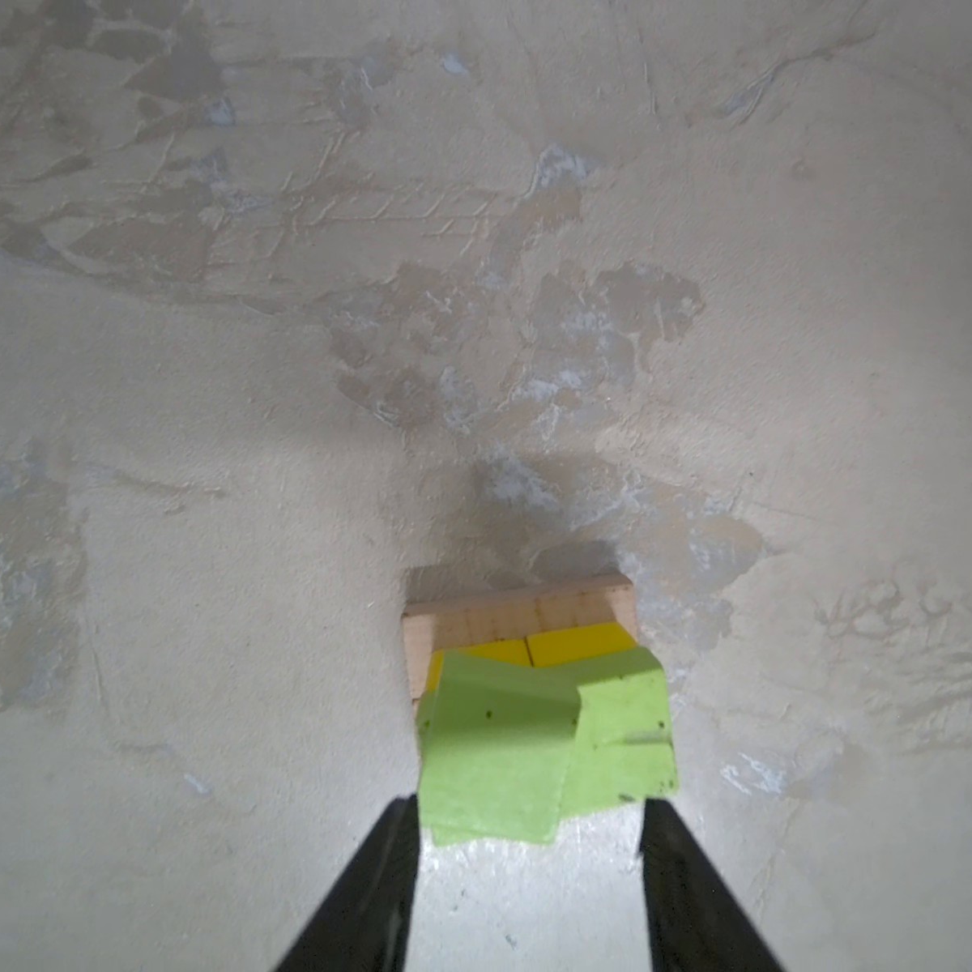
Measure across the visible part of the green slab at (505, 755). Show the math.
Real span: about 3.0 cm
Endpoints: (421, 743), (568, 765)
Span in pixels = sqrt((568 - 421)^2 + (765 - 743)^2) = 149 px
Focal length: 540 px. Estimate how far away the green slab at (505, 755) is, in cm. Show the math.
Distance from the camera = focal length * real span / span in pixels = 540 * 3.0 / 149 = 10.9 cm
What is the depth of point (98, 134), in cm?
17.1
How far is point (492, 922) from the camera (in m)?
0.190
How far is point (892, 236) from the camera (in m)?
0.198
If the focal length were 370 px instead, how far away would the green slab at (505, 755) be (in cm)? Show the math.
Distance from the camera = focal length * real span / span in pixels = 370 * 3.0 / 149 = 7.4 cm
